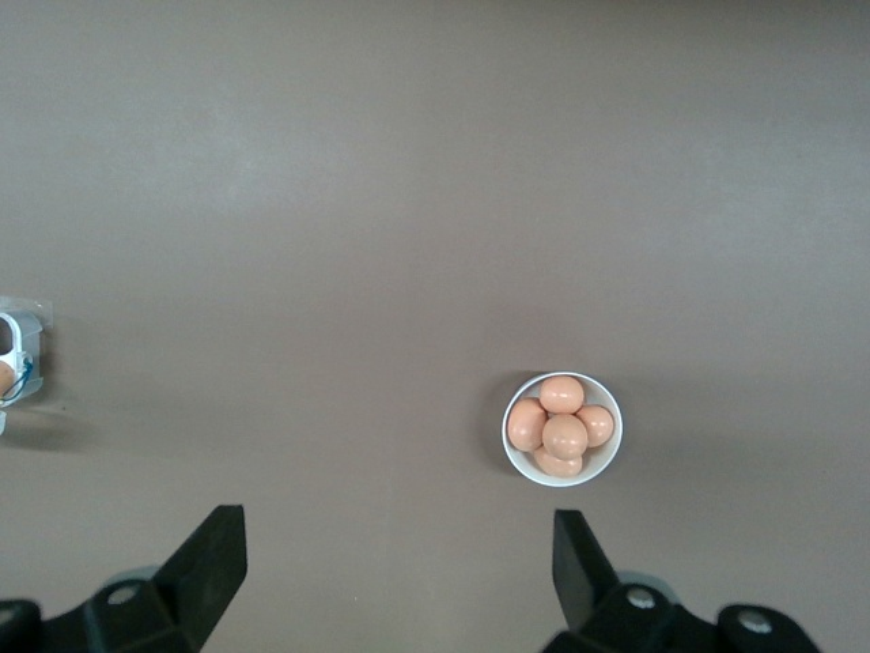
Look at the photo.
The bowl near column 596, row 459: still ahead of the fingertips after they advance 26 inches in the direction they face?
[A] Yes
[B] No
[B] No
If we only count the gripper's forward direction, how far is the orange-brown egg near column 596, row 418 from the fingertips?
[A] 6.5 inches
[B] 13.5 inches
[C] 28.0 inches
[B] 13.5 inches
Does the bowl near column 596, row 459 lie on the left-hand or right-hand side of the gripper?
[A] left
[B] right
[B] right
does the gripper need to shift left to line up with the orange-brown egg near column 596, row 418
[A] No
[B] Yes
[A] No
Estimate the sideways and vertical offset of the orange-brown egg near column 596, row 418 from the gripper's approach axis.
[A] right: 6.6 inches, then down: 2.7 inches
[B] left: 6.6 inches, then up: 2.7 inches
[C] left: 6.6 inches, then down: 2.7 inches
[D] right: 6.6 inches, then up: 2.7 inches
[A] right: 6.6 inches, then down: 2.7 inches
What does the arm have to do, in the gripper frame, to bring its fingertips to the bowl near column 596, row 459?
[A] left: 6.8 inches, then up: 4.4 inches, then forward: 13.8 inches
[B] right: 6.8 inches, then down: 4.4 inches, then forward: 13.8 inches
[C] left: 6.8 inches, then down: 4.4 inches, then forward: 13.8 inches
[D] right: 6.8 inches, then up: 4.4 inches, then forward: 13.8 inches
[B] right: 6.8 inches, then down: 4.4 inches, then forward: 13.8 inches
